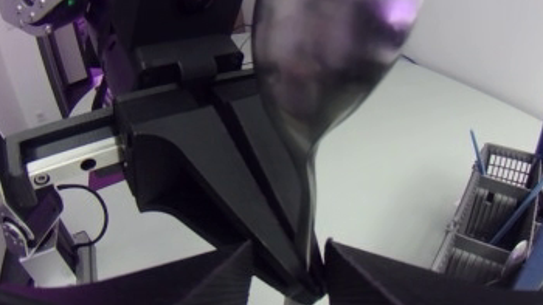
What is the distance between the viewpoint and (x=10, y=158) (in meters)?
0.102

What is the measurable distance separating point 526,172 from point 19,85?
2.983 m

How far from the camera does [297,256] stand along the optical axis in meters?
0.113

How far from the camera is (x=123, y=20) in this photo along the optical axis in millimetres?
128

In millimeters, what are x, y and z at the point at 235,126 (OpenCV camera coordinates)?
(-14, -10, 132)

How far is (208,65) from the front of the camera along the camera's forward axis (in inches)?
5.34

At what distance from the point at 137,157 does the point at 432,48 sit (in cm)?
94.9

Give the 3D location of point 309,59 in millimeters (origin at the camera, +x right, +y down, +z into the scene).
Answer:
(8, -21, 77)

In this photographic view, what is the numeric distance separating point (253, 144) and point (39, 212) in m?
0.340

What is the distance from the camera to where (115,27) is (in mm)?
139

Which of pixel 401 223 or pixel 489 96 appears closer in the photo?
pixel 401 223

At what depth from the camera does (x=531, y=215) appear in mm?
268

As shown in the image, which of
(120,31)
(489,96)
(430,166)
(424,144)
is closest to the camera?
(120,31)

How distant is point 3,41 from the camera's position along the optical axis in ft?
6.553

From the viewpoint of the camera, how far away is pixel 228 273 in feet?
0.251

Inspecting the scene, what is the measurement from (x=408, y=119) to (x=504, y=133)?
0.666ft

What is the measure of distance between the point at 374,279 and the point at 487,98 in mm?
832

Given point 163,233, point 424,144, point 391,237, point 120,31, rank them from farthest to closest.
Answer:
point 424,144 > point 163,233 > point 391,237 > point 120,31

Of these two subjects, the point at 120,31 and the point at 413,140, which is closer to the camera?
the point at 120,31

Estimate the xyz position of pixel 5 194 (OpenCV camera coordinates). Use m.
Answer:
(-0.287, 0.043, 0.299)

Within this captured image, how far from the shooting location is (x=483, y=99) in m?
0.716

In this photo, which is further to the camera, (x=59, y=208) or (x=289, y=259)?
(x=59, y=208)

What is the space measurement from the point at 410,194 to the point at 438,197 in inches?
1.68
